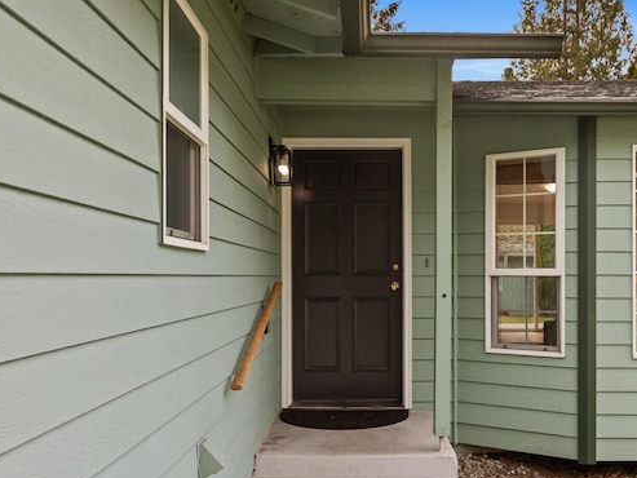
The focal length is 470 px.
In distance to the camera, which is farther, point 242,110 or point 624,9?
point 624,9

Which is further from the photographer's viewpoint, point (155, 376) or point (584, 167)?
point (584, 167)

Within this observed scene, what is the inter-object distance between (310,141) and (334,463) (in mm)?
2384

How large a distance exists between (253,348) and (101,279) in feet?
4.59

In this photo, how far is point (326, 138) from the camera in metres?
3.82

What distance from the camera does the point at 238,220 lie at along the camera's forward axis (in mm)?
2576

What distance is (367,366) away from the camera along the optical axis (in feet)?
12.3

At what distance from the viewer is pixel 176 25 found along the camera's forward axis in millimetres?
1881

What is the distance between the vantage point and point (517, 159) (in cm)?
364

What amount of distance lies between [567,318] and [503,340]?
0.51 meters

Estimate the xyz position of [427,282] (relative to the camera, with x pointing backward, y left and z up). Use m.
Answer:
(-3.70, -0.87, -0.35)

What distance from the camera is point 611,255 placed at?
3.33 meters

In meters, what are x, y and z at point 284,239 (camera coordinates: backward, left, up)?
(-3.77, 0.26, -0.01)

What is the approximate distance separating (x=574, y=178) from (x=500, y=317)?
1187mm

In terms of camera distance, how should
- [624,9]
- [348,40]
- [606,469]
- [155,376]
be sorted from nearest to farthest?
[155,376] → [348,40] → [606,469] → [624,9]

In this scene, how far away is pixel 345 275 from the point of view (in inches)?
149

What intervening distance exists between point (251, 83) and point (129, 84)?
5.26ft

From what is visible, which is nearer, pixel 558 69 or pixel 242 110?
pixel 242 110

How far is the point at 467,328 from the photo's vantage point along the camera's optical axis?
3.66 metres

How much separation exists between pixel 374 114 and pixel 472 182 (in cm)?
96

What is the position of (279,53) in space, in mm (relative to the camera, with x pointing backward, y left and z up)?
(-2976, 229, 1126)

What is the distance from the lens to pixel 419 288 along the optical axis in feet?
12.1

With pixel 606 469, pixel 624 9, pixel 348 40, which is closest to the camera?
pixel 348 40
